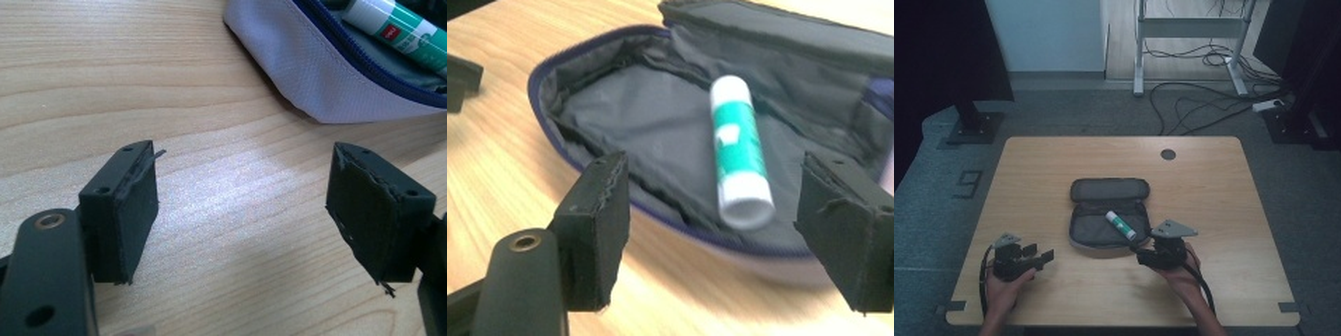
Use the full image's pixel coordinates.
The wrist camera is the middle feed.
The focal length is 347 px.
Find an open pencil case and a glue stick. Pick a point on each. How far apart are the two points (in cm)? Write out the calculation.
Open pencil case: pixel (609, 110), depth ≈ 24.4 cm
Glue stick: pixel (740, 152), depth ≈ 17.2 cm
Offset across the image ≈ 8.6 cm
Depth offset = 24.4 - 17.2 = 7.2 cm
Total distance = sqrt(offset across the image^2 + depth offset^2) = sqrt(8.6^2 + 7.2^2) = 11.2 cm
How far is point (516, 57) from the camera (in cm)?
32.8
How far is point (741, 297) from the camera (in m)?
0.158
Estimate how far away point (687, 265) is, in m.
0.171
